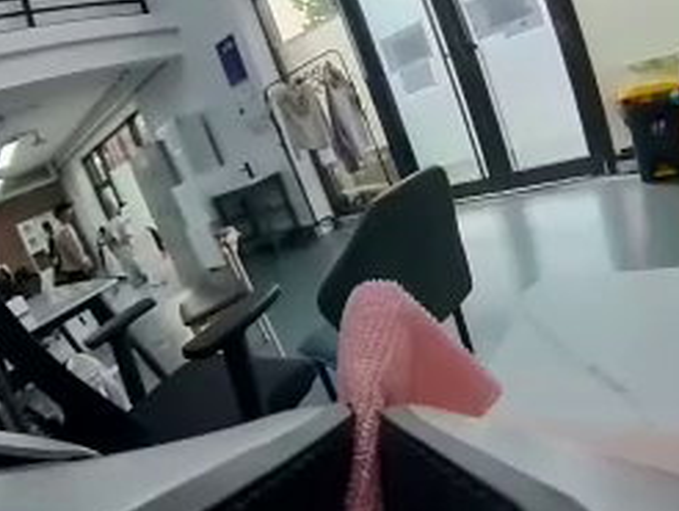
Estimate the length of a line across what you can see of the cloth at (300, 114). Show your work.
Actual size: about 58.1 cm
Edge pixels: (288, 87), (317, 150)
Apparent size = sqrt((317 - 288)^2 + (150 - 87)^2) = 69 px
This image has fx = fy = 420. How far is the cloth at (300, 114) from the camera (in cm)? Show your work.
Distance from the camera = focal length * actual size / apparent size = 420 * 58.1 / 69 = 353.7 cm
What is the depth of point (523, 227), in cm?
246.5
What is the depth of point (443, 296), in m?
1.004
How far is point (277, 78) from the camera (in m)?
3.752
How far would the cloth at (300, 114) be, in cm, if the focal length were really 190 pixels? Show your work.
Distance from the camera = focal length * actual size / apparent size = 190 * 58.1 / 69 = 160.0 cm
